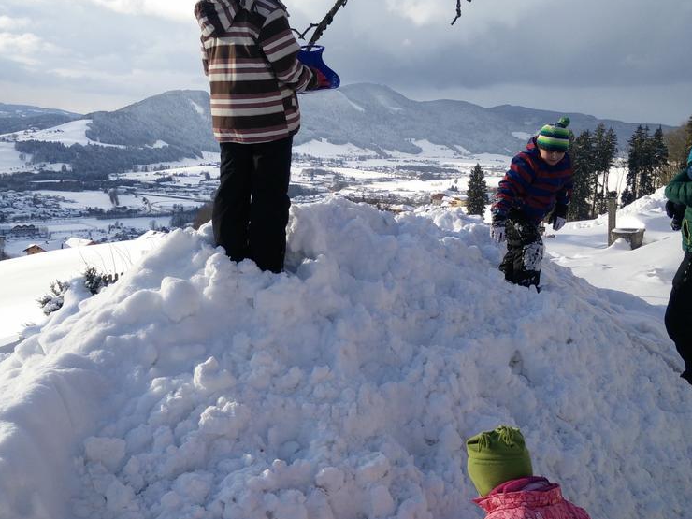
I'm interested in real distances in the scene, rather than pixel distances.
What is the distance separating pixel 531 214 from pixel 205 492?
11.5 ft

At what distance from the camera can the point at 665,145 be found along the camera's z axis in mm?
49514

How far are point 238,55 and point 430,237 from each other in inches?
90.6

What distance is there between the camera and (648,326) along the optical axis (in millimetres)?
5640

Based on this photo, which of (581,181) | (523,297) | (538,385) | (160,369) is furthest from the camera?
(581,181)

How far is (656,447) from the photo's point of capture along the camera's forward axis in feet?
12.2

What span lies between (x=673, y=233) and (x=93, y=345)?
1787 centimetres

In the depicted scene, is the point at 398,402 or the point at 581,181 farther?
the point at 581,181

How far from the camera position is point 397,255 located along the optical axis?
3965 mm

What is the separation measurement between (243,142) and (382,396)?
1.78m

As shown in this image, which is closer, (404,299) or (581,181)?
(404,299)

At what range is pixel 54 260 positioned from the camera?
75.7ft

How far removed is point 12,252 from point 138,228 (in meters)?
12.3

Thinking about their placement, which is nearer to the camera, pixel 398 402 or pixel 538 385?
pixel 398 402

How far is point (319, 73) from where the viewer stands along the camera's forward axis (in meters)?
3.58

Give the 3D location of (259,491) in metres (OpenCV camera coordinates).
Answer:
(-0.37, 1.00, 2.28)

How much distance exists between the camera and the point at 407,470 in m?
2.67

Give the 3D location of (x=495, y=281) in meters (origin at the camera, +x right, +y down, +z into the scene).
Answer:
(1.23, 0.17, 4.31)

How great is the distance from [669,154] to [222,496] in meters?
57.2

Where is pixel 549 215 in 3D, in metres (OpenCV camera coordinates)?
(1.86, -0.41, 4.75)

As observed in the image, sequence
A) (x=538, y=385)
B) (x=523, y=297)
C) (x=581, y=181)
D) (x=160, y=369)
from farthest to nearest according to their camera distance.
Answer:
(x=581, y=181) > (x=523, y=297) > (x=538, y=385) > (x=160, y=369)

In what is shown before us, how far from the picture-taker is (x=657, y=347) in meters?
4.93

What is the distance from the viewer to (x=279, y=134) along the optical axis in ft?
10.9
